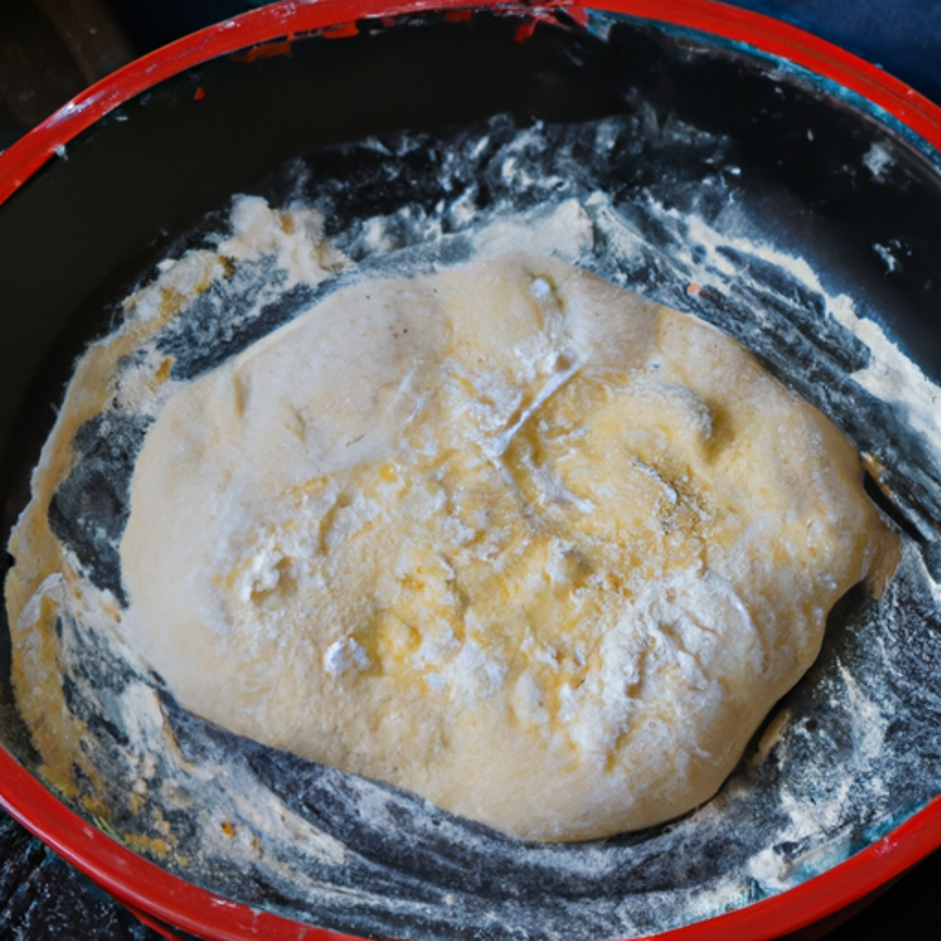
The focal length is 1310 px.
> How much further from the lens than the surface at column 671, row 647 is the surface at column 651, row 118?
6.5 cm
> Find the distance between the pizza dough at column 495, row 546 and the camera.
41.9 cm
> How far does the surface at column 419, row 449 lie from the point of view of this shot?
42.9 cm
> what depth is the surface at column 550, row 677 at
40.7 cm
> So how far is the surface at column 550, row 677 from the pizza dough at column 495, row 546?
4.5 cm
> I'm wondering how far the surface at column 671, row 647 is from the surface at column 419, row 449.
10.3 cm
